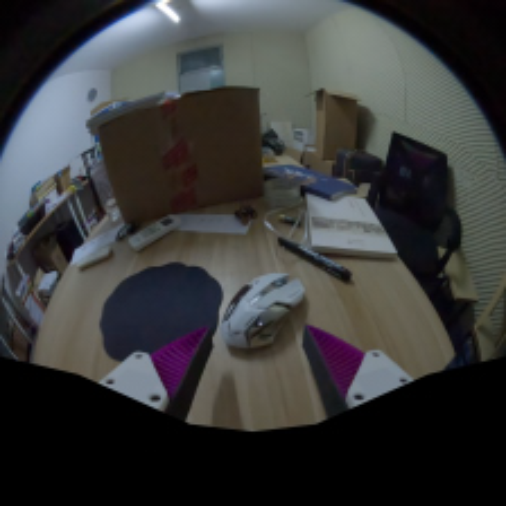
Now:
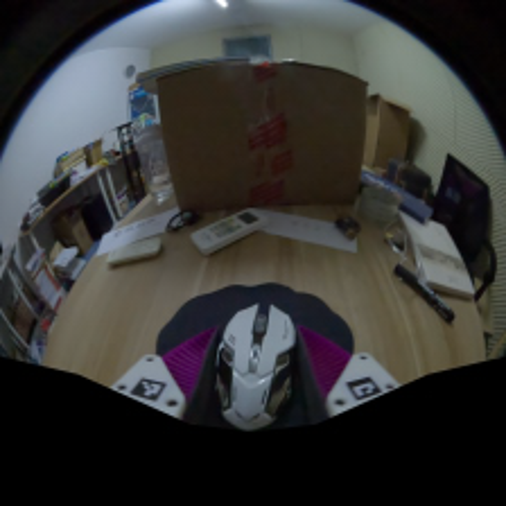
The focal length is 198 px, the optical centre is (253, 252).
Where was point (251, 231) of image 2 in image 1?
[168, 231]
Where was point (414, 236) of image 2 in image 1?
[311, 211]
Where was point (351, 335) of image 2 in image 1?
[221, 291]
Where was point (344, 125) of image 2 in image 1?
[236, 133]
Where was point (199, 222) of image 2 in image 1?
[136, 230]
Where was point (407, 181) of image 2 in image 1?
[356, 168]
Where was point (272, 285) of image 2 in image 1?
[173, 264]
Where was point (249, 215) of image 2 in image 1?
[168, 220]
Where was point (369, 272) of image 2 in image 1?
[252, 246]
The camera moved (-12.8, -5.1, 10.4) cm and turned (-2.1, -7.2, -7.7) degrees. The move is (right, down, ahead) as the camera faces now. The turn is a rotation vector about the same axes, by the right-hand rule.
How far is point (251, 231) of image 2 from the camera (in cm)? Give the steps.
In image 1: (168, 231)
Lens distortion: too large to triangulate
Depth ≈ 33.7 cm
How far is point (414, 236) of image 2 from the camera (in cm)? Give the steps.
In image 1: (311, 211)
Lens distortion: too large to triangulate
Depth ≈ 29.5 cm
